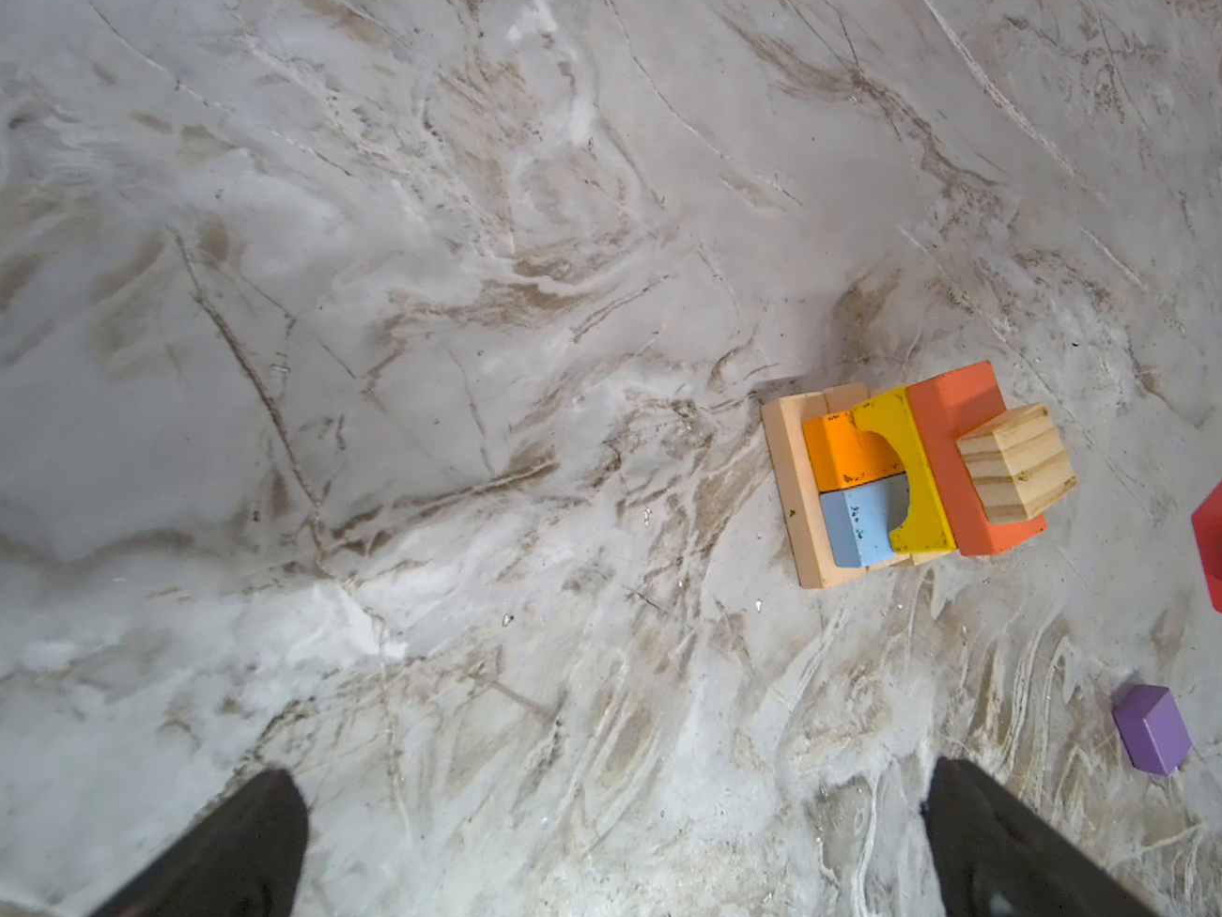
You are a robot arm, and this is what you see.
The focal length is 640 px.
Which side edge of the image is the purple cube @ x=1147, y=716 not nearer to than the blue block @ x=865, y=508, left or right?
Left.
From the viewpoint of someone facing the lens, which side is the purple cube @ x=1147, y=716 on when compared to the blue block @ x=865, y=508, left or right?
Left.
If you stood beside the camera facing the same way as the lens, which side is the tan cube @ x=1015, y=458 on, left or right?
Right.
